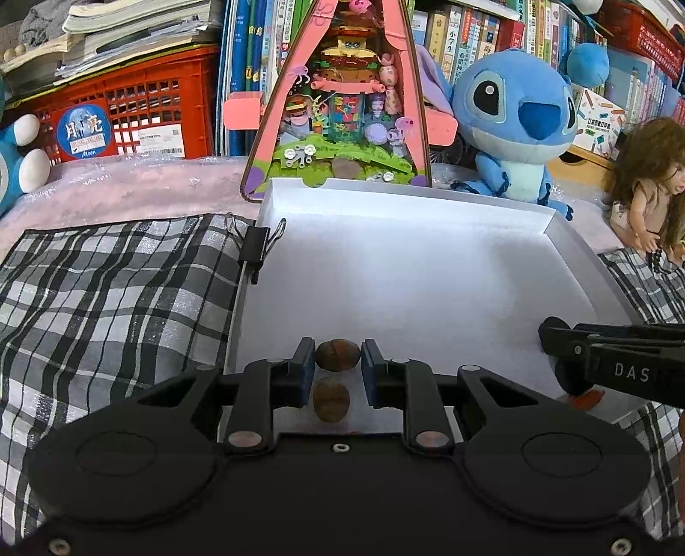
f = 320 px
In this image, the depth of the white tray at (570, 240) is roughly 0.265m.
Between the brown pebble at (337, 354) and point (223, 24), the object deeper in the scene is point (223, 24).
Comparing point (537, 167) and point (426, 303), the more distant object is point (537, 167).
As for point (470, 388) and point (101, 110), the farther away is point (101, 110).
The estimated depth of point (278, 264) from the camera is 0.215m.
